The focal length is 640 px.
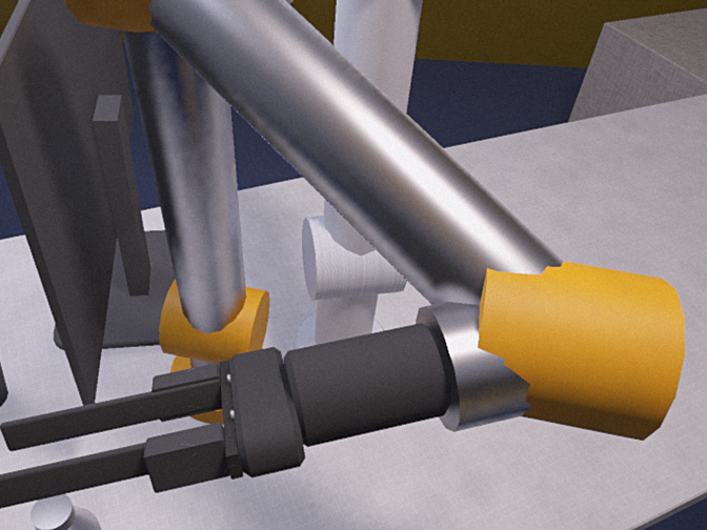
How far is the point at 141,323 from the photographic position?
2.707ft

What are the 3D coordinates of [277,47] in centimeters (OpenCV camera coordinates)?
(-4.3, -12.1, 35.6)

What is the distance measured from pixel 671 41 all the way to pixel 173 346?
79.70 inches

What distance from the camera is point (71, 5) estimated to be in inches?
15.28

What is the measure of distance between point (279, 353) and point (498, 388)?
0.394ft

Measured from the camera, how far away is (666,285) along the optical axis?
341 mm

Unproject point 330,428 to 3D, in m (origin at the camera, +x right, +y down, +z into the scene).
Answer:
(-0.011, 0.081, 0.318)

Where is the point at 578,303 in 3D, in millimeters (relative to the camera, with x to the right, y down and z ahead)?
(111, 19, 323)

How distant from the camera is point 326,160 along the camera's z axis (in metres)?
0.354

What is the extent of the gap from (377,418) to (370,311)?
41.6 cm

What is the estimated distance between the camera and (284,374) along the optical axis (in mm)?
338

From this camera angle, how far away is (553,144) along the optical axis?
1258 millimetres

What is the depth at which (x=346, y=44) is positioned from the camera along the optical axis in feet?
1.743

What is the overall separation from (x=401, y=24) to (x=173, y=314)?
362 millimetres

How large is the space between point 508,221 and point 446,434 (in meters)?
0.471

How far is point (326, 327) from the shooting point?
29.47 inches

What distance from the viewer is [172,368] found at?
0.751 meters
